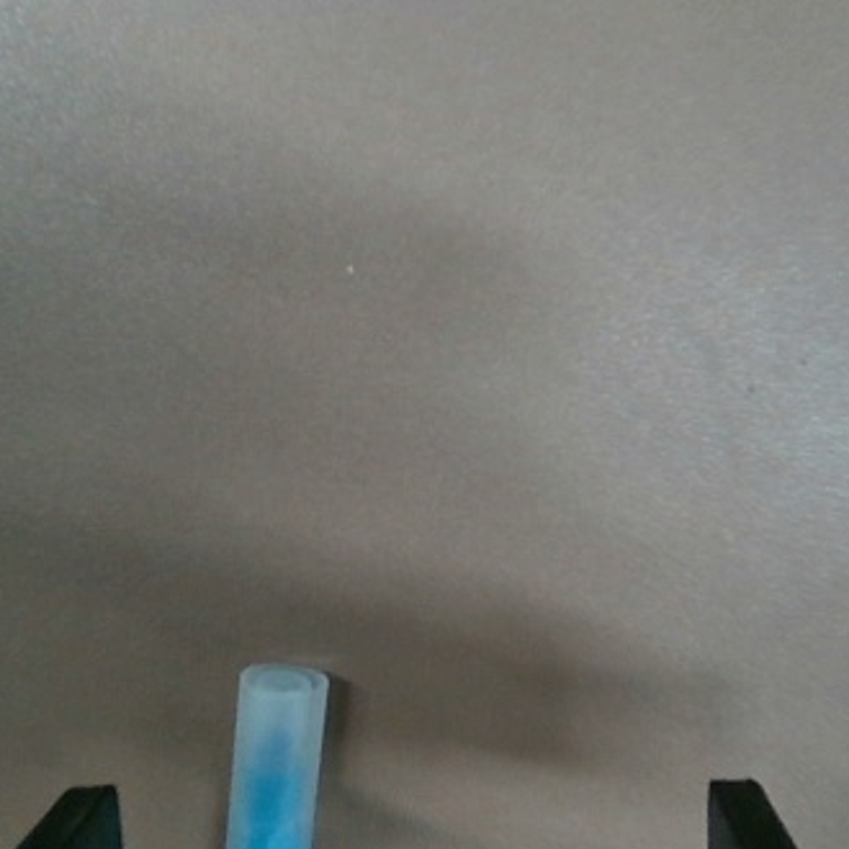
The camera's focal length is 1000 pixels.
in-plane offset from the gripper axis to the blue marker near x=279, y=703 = Left: 2.4 cm, up: 1.4 cm
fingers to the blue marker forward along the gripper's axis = 0.8 cm
